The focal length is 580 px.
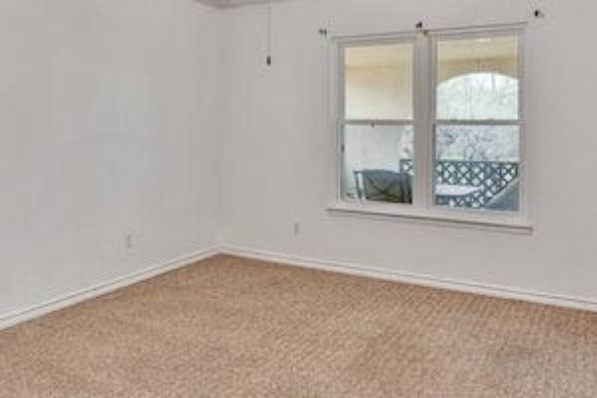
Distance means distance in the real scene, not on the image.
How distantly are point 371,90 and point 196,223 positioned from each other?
1.97m

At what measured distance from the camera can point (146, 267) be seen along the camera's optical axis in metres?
4.81

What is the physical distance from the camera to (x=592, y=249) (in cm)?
425

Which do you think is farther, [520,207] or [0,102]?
[520,207]

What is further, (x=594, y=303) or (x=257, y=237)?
(x=257, y=237)

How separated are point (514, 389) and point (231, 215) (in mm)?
3131

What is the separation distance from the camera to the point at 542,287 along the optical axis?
14.6 ft

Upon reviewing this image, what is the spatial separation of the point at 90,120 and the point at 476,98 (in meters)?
2.94

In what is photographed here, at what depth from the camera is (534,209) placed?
4.40 metres

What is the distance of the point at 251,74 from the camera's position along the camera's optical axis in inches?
211

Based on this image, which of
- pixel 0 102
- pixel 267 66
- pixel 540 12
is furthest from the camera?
pixel 267 66

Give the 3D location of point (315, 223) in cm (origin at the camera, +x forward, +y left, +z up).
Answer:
(524, -14, -19)

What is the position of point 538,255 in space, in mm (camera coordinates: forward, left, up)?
(4426, -1707, -375)

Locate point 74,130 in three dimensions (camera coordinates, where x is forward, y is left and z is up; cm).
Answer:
(400, 159, 49)

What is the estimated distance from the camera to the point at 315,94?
5094 mm

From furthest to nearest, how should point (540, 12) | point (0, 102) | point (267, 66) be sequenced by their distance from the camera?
1. point (267, 66)
2. point (540, 12)
3. point (0, 102)

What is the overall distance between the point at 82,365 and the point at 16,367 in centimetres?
34

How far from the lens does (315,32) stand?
197 inches

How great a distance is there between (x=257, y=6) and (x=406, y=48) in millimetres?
1450

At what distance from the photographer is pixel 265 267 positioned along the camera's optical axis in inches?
205

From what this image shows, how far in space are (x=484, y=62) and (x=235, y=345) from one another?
110 inches

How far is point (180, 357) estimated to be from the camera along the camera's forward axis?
10.9 feet

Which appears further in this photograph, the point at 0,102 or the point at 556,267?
the point at 556,267
